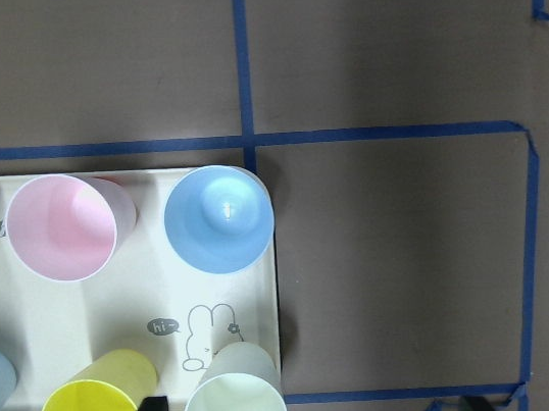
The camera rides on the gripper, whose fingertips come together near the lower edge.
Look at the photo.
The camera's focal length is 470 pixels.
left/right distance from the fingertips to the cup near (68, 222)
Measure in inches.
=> For the cup near (68, 222): 7.4 inches left.
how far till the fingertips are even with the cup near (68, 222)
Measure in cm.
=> The cup near (68, 222) is 23.2 centimeters ahead.
